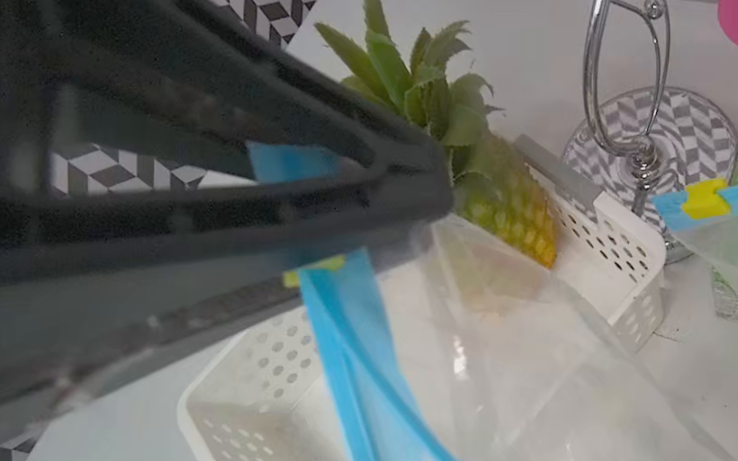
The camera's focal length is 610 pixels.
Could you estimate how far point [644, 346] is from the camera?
0.373 metres
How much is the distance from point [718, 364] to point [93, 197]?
0.370 metres
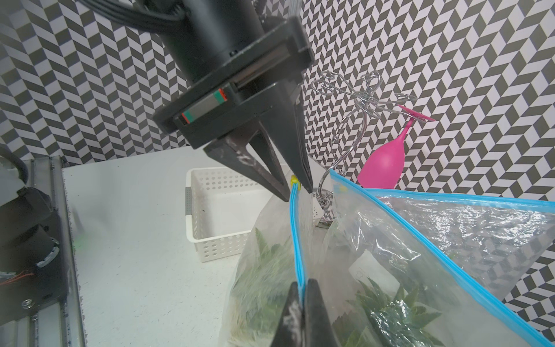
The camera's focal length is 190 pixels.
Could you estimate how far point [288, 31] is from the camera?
0.091 metres
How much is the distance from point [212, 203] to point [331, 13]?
0.661 metres
